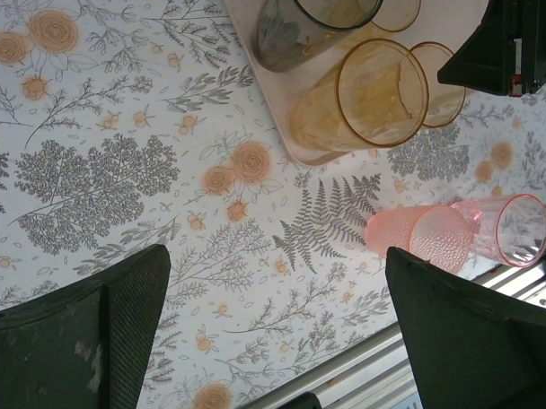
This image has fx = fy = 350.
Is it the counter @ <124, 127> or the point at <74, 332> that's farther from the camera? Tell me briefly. That's the counter @ <124, 127>.
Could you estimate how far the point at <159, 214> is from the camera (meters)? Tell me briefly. It's 0.360 metres away.
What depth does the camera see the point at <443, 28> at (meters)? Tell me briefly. 0.453 metres, roughly.
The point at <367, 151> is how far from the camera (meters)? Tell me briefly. Somewhere near 0.430 metres.
